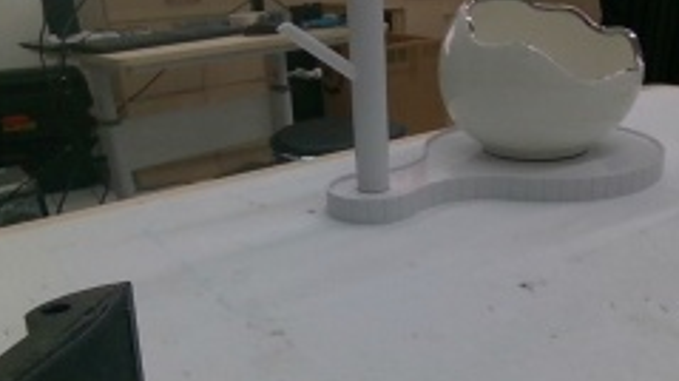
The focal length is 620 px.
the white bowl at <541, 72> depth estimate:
369 mm
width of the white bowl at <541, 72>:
126 mm
